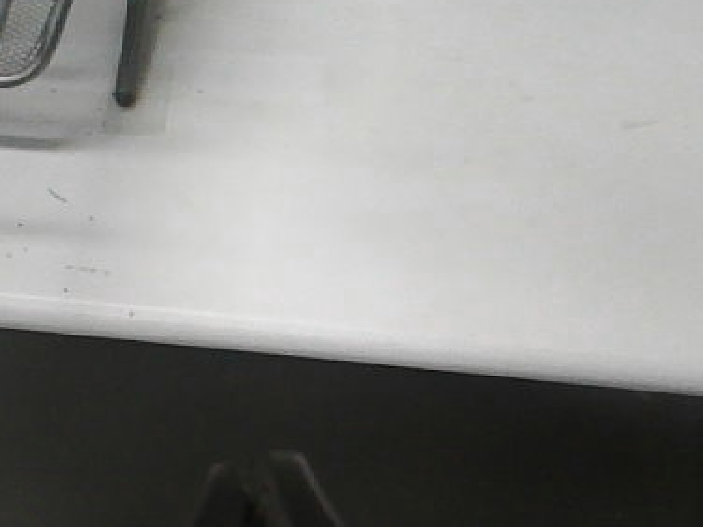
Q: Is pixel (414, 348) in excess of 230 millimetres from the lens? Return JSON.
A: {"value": true}
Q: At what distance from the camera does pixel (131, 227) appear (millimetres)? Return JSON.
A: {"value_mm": 414}
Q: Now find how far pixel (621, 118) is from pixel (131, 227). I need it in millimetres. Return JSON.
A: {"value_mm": 237}
